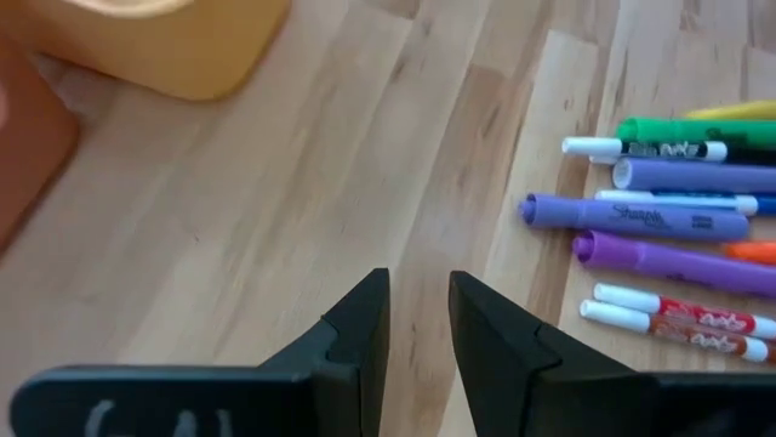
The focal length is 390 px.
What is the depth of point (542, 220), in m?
0.21
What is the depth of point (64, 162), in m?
0.21
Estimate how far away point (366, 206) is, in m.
0.21
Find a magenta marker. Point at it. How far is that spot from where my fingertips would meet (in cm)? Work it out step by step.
Where the fingertips would meet: pixel (427, 291), depth ≈ 11.0 cm
Magenta marker: pixel (604, 250), depth ≈ 20.2 cm
Forward = object depth - fingertip depth = 20.2 - 11.0 = 9.2 cm
Right of the fingertips ≈ 10.0 cm
Down from the fingertips ≈ -0.4 cm
Total distance = sqrt(forward^2 + right^2 + down^2) = sqrt(9.2^2 + 10.0^2 + (-0.4)^2) = 13.6 cm
